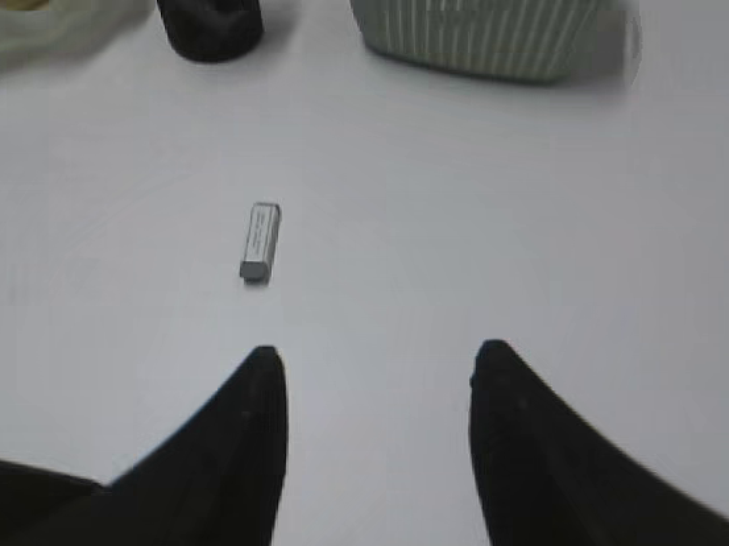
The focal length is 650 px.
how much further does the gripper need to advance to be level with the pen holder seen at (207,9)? 0.403 m
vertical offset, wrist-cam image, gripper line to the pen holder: 0.044 m up
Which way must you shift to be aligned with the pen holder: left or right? left
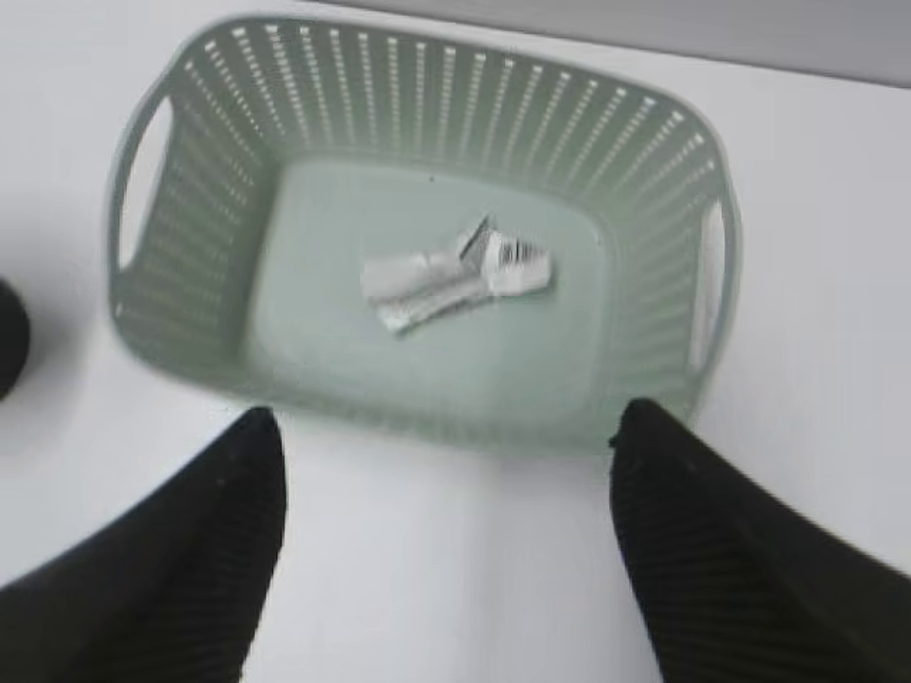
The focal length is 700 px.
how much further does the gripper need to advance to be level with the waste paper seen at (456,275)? 0.192 m
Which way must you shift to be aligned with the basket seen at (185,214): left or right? left
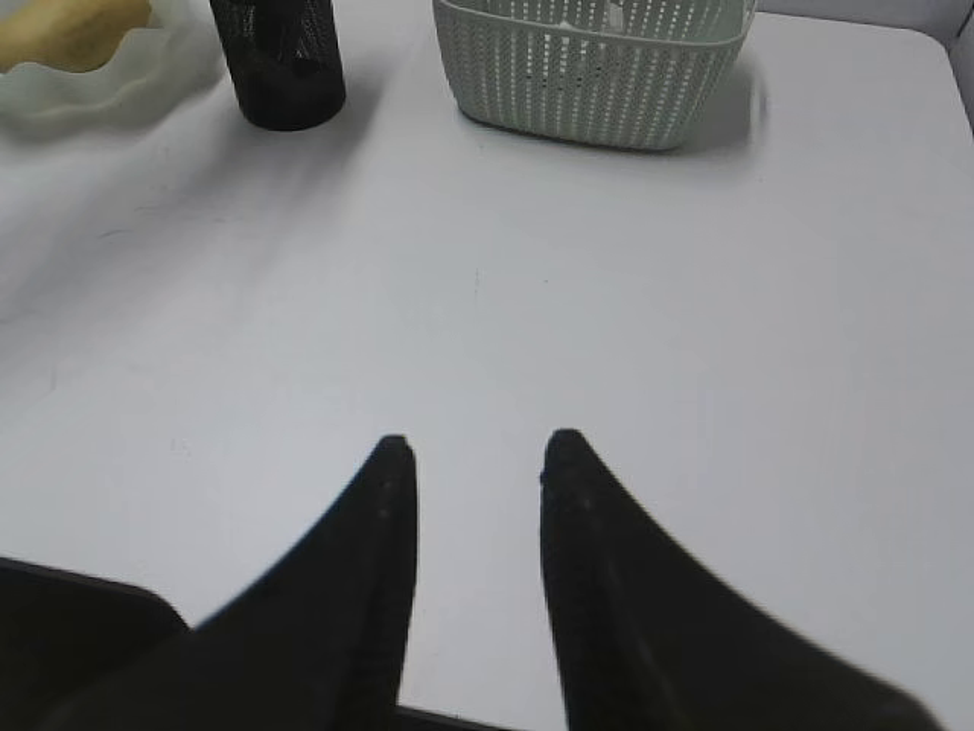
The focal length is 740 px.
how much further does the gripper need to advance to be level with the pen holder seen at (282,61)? 0.411 m
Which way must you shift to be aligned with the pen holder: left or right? left
